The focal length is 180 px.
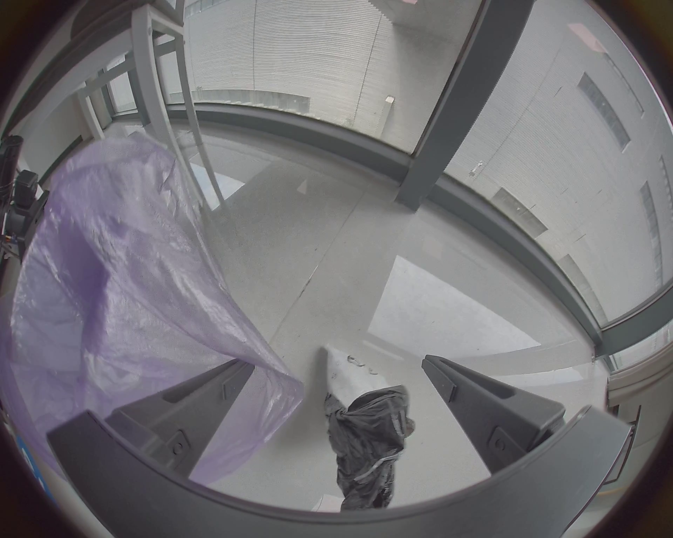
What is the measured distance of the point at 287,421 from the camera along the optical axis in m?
0.207

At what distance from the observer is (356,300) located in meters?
0.300

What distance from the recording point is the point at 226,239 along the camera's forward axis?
0.314 meters

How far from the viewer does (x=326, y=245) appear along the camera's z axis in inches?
13.33

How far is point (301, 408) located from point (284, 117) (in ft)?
2.421

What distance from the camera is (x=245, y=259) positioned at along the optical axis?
0.992 ft

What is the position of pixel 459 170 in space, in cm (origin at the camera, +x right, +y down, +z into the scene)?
(34.8, -28.2, 41.4)

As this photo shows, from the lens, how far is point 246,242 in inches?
12.49

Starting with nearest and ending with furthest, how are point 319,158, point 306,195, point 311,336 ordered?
point 311,336, point 306,195, point 319,158

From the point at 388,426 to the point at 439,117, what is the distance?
431 mm

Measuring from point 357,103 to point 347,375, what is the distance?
0.630 m

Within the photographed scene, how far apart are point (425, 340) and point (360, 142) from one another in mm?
511

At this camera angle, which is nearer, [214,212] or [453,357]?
[453,357]

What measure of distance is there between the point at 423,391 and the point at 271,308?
0.930 ft

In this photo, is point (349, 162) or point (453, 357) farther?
point (349, 162)

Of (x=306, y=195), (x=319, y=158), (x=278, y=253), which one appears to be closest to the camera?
(x=278, y=253)

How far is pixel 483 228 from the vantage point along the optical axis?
0.423 meters

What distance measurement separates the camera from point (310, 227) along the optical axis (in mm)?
352

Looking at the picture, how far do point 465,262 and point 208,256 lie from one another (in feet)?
1.796

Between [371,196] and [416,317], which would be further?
[371,196]

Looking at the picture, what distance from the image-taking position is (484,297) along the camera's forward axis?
0.340 meters

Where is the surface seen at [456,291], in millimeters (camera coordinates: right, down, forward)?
(251, 46, 336)

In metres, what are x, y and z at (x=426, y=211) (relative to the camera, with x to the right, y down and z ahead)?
(0.233, -0.151, 0.428)
